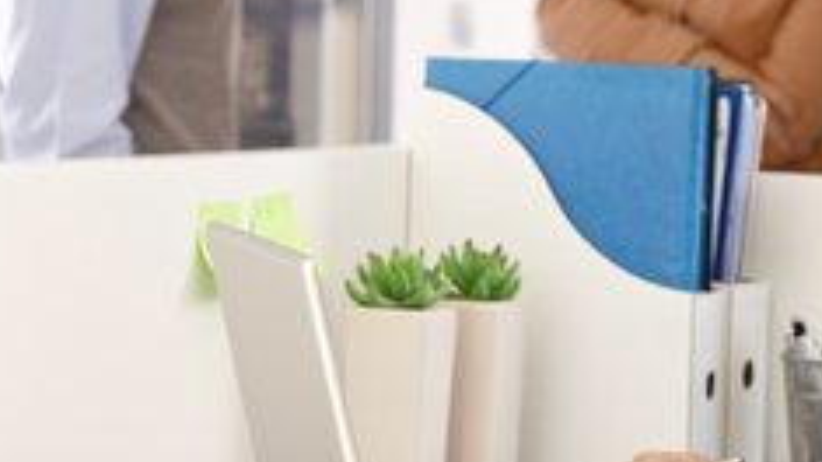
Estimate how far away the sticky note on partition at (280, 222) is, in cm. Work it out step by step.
Edges: (245, 225), (301, 225)
Physical size ≈ 4.9 cm
Size in the image = 301 - 245 = 56 px
Focal length ≈ 3180 px
Distance = focal length × physical size / size in the image = 3180 × 4.9 / 56 = 278.3 cm
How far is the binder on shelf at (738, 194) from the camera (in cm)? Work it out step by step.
Edges: (744, 84), (720, 284)
Physical size ≈ 18.7 cm
Size in the image = √((744 - 720)² + (284 - 84)²) = 201 px
Distance = focal length × physical size / size in the image = 3180 × 18.7 / 201 = 295.9 cm
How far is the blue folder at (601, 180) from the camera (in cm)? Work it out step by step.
Edges: (424, 85), (714, 85)
Physical size ≈ 26.7 cm
Size in the image = 714 - 424 = 290 px
Distance = focal length × physical size / size in the image = 3180 × 26.7 / 290 = 292.8 cm
